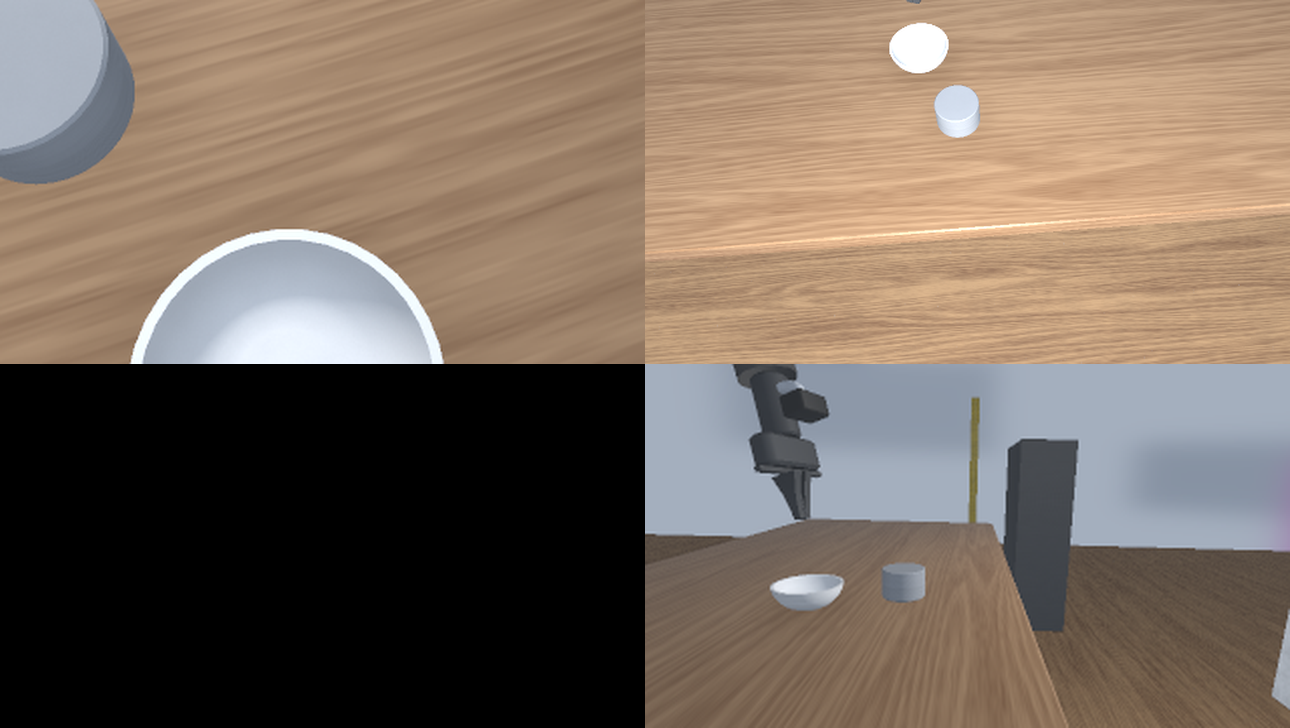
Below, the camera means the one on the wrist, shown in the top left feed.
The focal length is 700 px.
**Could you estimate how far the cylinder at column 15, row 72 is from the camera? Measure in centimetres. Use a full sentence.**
From where the picture was taken, the cylinder at column 15, row 72 is about 19.3 centimetres away.

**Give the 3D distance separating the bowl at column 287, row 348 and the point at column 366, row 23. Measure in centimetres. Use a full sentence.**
Taking depth into account, the bowl at column 287, row 348 and the point at column 366, row 23 are 11.4 centimetres apart.

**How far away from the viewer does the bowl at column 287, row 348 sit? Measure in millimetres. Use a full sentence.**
The range from the camera to the bowl at column 287, row 348 is 216 millimetres.

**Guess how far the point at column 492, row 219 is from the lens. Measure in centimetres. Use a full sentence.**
The estimated depth of the point at column 492, row 219 from the camera is 23.2 centimetres.

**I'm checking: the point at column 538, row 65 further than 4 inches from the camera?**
yep

